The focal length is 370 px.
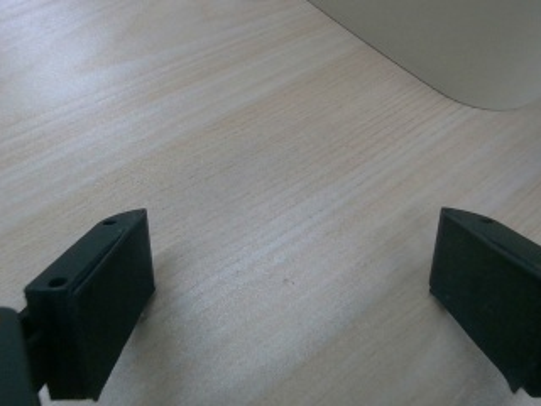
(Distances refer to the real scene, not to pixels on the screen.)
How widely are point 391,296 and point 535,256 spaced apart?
0.041m

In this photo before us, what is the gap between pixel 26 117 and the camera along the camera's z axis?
5.06 inches

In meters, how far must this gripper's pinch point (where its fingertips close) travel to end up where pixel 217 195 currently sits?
0.027

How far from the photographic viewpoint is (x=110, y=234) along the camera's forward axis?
7.4 cm

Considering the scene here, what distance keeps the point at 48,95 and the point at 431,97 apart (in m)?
0.145

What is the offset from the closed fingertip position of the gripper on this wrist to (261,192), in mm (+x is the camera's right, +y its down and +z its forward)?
(-11, -10, 4)

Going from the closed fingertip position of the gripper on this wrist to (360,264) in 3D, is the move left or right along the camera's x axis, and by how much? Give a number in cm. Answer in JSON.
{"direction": "right", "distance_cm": 1.8}

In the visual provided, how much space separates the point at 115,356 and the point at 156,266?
35 mm

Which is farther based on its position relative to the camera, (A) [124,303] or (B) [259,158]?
(B) [259,158]

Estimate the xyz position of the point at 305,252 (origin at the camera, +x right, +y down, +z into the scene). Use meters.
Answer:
(0.010, 0.014, 0.107)

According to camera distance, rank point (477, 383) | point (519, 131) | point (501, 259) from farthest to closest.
point (519, 131) > point (477, 383) > point (501, 259)

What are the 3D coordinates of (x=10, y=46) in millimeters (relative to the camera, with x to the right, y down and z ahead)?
(-107, -64, 147)

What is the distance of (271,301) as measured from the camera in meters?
0.099

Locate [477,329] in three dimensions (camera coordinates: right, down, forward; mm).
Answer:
(43, 26, 76)

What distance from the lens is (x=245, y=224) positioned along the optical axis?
4.36 inches

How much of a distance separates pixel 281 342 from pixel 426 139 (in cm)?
8.6

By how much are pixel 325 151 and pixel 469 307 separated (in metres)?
0.066

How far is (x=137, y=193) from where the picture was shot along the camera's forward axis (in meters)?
0.115

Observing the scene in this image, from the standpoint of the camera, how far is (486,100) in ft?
0.437

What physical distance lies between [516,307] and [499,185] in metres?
0.067

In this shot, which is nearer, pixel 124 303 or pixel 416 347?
pixel 124 303

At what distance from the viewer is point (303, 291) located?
101mm

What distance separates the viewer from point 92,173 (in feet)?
0.386

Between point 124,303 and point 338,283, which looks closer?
point 124,303

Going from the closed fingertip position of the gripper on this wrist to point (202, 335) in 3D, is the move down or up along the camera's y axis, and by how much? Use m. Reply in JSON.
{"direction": "down", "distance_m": 0.028}

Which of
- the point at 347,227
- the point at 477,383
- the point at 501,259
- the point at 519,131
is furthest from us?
the point at 519,131

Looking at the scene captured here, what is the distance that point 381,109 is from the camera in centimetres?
13.6
